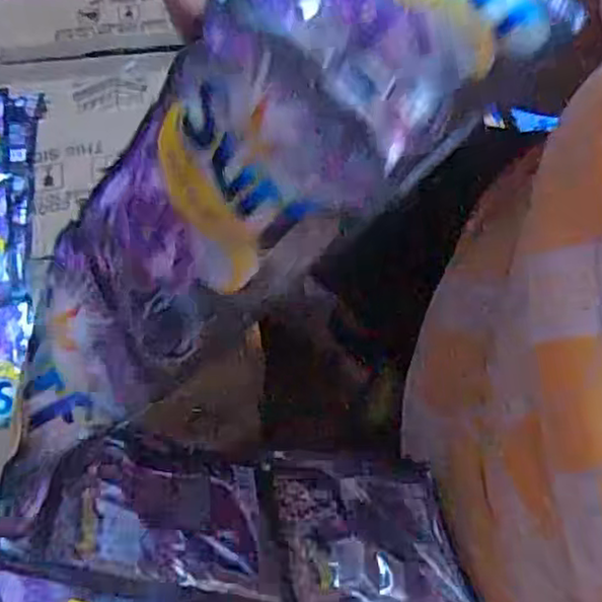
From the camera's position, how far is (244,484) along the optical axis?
14.25 inches

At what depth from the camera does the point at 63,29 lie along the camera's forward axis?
0.736 m

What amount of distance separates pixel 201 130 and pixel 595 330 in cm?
13.8

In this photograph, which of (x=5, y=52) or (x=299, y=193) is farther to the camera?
(x=5, y=52)

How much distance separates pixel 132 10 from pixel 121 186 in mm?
586

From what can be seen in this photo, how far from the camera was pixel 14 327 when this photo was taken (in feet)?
1.891

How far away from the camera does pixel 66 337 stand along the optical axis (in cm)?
25.9

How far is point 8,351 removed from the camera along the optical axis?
574mm

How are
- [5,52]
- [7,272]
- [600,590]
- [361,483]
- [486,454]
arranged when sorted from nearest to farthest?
[600,590], [486,454], [361,483], [7,272], [5,52]

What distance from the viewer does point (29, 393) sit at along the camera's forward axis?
258 millimetres

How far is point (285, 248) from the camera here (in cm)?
21.7

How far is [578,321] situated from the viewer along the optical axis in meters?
0.213

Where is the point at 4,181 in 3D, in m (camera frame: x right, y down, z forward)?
(-0.267, -0.107, 0.612)

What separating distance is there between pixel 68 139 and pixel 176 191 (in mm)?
461

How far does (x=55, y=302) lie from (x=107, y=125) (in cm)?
44.1

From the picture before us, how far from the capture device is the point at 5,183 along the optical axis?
61.2 cm

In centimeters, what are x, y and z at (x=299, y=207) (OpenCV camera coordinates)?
(-0.1, -2.9, 21.2)

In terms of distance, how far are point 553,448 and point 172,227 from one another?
145 millimetres

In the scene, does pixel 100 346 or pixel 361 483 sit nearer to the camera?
pixel 100 346

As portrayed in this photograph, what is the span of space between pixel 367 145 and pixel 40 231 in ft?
1.535

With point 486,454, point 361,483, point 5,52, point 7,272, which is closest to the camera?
point 486,454

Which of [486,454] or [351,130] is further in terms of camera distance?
[486,454]

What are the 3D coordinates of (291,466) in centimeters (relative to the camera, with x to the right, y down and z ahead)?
(-0.5, 9.0, 38.7)
